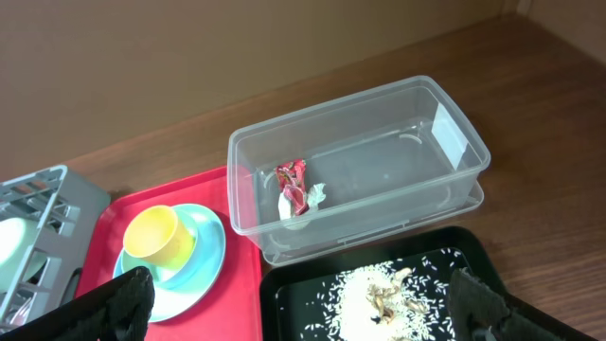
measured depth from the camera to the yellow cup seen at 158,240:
41cm
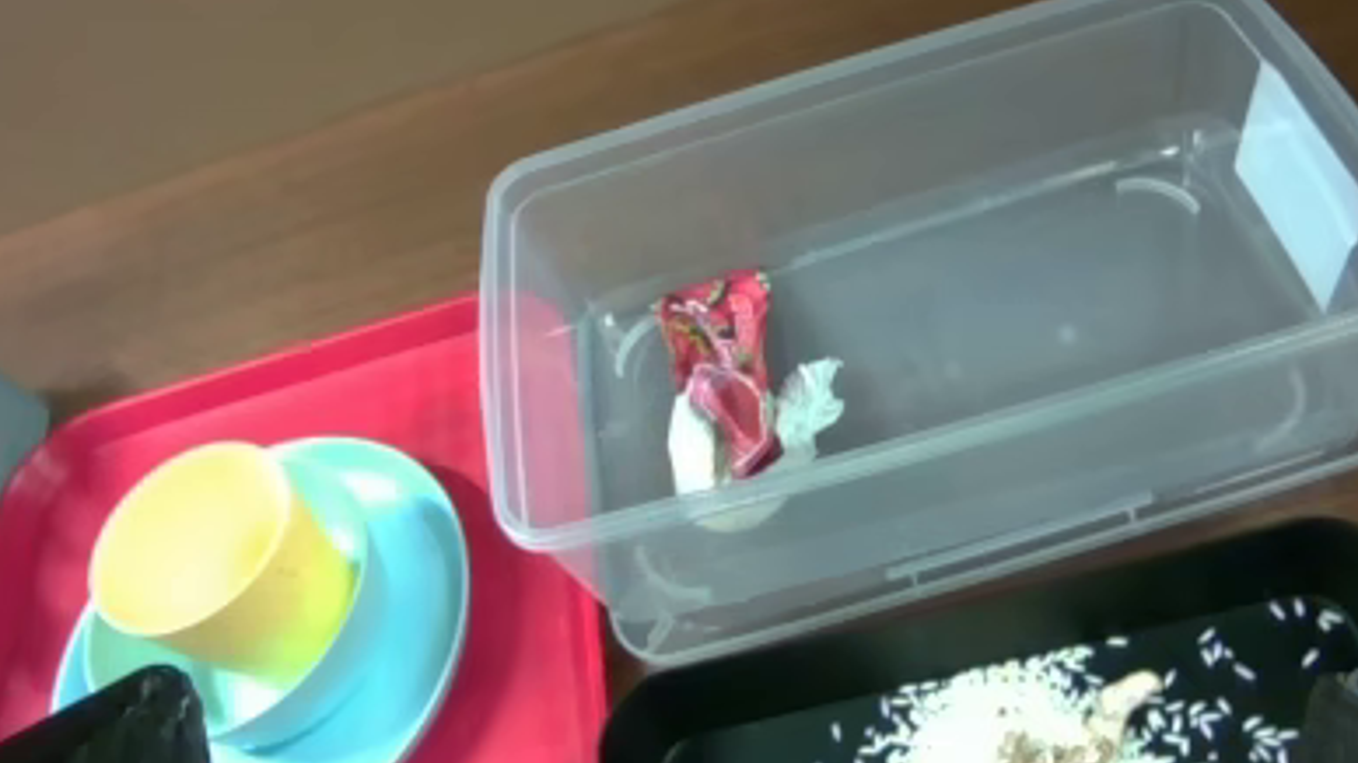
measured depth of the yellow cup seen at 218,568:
41cm
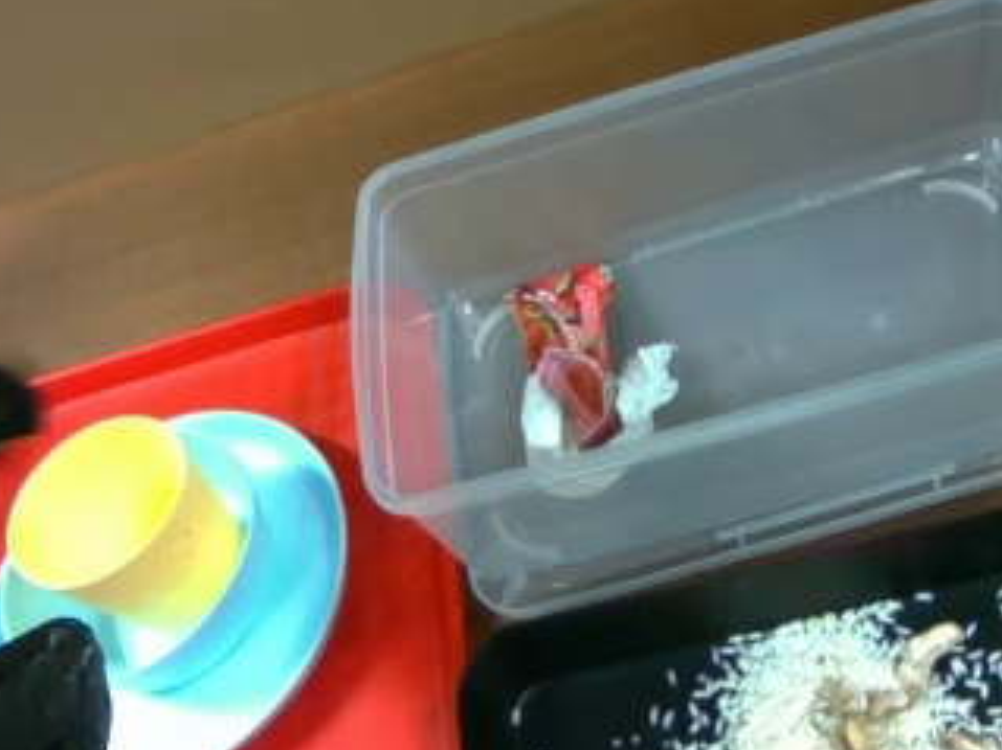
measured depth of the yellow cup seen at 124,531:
40cm
